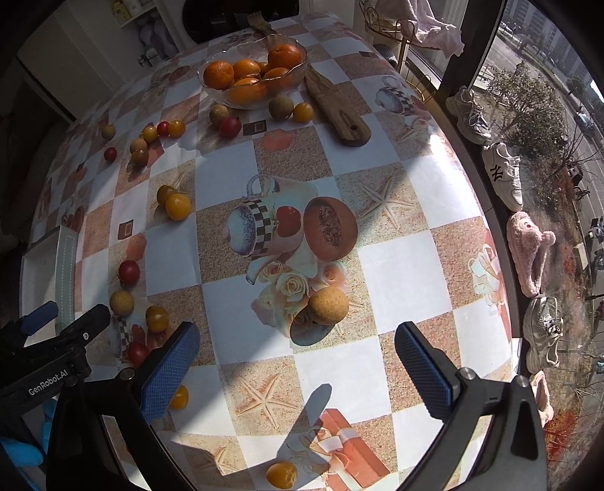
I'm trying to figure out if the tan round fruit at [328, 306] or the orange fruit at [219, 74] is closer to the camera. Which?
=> tan round fruit
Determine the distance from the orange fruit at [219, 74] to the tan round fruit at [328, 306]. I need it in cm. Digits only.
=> 24.8
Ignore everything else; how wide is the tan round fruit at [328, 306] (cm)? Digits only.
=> 2.6
